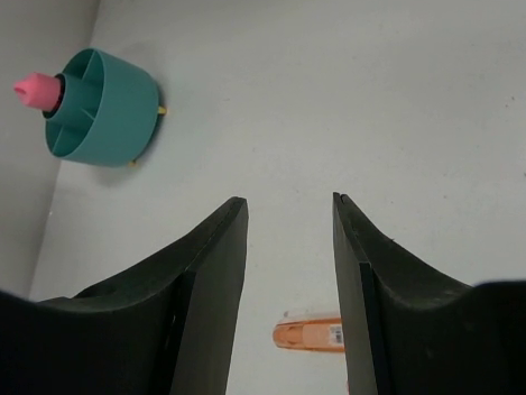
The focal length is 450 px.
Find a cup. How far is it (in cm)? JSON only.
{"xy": [101, 109], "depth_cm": 51.5}
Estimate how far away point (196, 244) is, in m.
0.100
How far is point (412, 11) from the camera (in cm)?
40.3
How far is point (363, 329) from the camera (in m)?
0.067
